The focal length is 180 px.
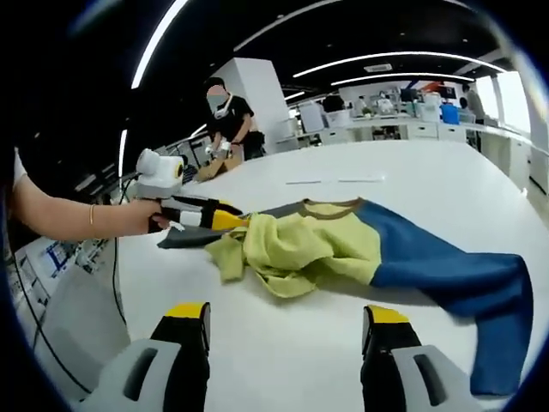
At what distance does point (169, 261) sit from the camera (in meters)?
0.364

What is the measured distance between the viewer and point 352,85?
15.202 feet

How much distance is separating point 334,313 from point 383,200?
0.249 m

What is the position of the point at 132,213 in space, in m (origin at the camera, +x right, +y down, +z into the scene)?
(-0.233, -0.013, 0.212)

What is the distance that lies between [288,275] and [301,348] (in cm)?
8.2

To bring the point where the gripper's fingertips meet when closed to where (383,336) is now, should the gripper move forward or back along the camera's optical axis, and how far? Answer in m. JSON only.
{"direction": "back", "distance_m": 0.063}

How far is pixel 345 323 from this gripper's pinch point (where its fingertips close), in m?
0.070

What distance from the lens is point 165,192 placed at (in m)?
0.225

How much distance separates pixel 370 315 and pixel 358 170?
0.489 meters

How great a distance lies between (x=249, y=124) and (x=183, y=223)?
1.458m

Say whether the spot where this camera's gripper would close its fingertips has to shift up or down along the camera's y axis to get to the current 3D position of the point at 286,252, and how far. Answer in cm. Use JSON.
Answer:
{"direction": "up", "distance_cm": 2.4}

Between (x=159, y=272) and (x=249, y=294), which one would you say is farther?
(x=159, y=272)

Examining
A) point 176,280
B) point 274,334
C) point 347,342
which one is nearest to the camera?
point 347,342

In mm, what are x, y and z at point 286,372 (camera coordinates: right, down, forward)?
(4, 135, 121)

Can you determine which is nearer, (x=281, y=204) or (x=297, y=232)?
(x=297, y=232)

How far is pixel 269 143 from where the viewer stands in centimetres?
273.1

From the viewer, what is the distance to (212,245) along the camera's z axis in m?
0.311

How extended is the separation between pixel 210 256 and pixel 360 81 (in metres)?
6.932

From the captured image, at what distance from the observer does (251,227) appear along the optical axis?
234 millimetres

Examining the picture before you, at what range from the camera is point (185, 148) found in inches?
198.90

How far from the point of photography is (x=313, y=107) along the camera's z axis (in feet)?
6.826

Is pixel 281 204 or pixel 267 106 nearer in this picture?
pixel 281 204

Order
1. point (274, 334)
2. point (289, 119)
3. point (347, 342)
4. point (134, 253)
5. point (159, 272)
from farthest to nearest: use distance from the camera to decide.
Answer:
point (289, 119), point (134, 253), point (159, 272), point (274, 334), point (347, 342)

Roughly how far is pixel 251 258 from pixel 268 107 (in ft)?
10.347

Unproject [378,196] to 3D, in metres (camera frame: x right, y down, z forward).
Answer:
(0.198, -0.053, 0.335)

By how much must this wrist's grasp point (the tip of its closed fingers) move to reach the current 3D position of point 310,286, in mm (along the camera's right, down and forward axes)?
(21, 19, 70)

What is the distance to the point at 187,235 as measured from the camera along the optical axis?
1.447 ft
